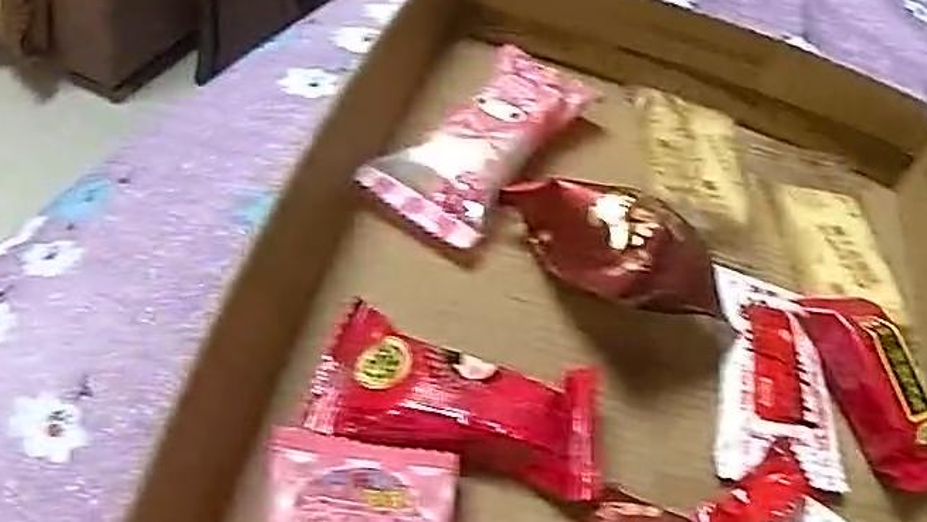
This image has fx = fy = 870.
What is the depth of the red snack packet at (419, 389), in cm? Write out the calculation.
True size ≈ 6.8 cm
Endpoints: (320, 361), (596, 439)
Size in pixels = sqrt((596 - 320)^2 + (439 - 361)^2) = 287 px
Distance from the camera = focal length * true size / size in pixels = 870 * 6.8 / 287 = 20.6 cm
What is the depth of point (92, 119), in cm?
133.6
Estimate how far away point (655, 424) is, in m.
0.231
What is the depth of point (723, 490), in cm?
22.3
